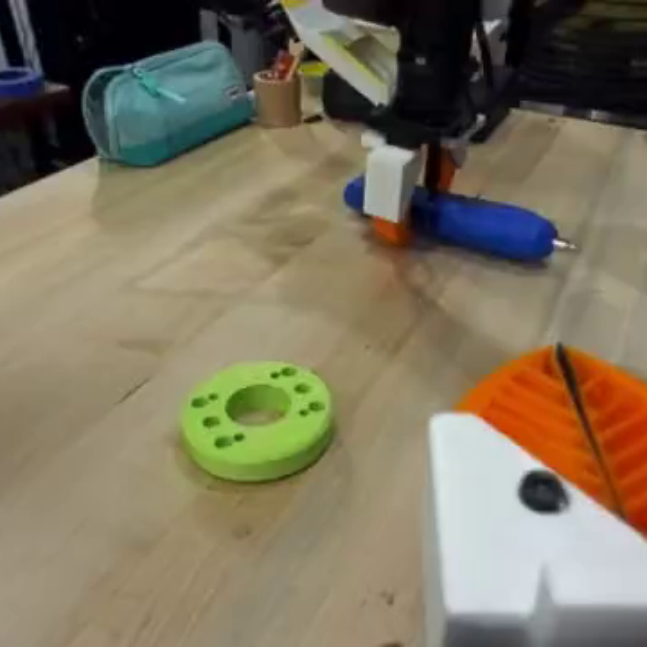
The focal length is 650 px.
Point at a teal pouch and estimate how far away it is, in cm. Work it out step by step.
Pixel: (166, 101)
Endpoints: (153, 57), (179, 152)
Size in the image = √((179 − 153)² + (152 − 57)²) = 98 px
True size ≈ 11.2 cm
Depth = focal length × true size ÷ size in the image = 650 × 11.2 ÷ 98 = 74.3 cm
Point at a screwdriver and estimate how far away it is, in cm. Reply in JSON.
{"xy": [489, 227], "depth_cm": 57.4}
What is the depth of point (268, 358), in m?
0.462
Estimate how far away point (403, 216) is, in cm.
58.7
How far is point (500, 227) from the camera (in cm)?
57.0
